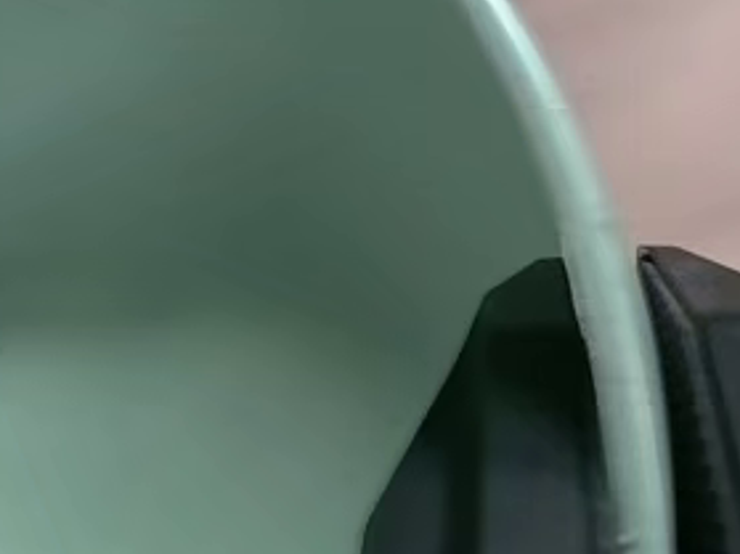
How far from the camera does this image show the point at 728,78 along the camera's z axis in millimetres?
241

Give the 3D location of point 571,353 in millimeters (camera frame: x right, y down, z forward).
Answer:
(14, 5, 70)

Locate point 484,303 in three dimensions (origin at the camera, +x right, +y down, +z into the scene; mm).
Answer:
(8, 2, 73)

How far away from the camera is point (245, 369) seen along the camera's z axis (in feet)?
0.397

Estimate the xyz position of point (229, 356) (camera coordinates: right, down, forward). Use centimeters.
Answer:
(-1.5, 0.9, 12.2)

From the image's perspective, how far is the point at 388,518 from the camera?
6.3 cm

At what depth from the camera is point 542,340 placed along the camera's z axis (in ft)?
0.230

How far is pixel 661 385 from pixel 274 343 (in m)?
0.058

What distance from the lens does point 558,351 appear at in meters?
0.070

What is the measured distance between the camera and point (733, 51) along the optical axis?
24.3 centimetres

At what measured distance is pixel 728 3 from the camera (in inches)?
9.83

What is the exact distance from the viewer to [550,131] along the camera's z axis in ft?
0.220

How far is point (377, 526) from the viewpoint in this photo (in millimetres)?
62
